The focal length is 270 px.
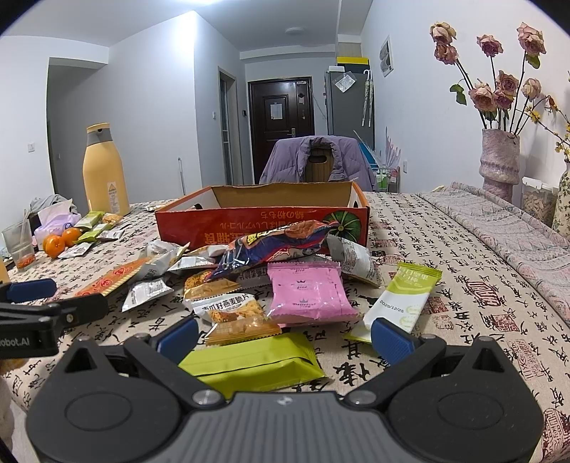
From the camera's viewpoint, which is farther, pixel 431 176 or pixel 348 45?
pixel 348 45

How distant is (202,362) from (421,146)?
1746 millimetres

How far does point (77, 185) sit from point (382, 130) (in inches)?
161.60

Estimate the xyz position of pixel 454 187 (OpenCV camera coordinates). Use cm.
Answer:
(59.5, -24.8, 77.7)

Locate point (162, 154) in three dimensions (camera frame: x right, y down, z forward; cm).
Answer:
(-145.3, -121.7, 270.8)

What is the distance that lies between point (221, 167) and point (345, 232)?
3427 mm

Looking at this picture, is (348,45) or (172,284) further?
(348,45)

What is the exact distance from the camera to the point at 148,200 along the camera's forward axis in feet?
9.70

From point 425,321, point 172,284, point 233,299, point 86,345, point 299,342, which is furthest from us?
point 172,284

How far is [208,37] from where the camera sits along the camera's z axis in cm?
244.3

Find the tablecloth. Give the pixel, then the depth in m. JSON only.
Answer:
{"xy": [463, 278], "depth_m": 0.289}

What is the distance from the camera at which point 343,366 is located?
192 millimetres

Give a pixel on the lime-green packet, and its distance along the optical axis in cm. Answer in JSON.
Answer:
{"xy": [253, 360], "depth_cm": 17.4}

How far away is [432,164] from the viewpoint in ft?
4.29

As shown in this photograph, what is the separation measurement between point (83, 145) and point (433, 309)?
418.7 centimetres

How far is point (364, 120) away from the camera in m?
2.76

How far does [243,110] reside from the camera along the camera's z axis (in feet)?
13.55

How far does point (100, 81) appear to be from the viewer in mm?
2285

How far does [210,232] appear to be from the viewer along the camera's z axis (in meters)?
0.39

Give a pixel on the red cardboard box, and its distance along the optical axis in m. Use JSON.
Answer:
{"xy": [263, 222], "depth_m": 0.364}
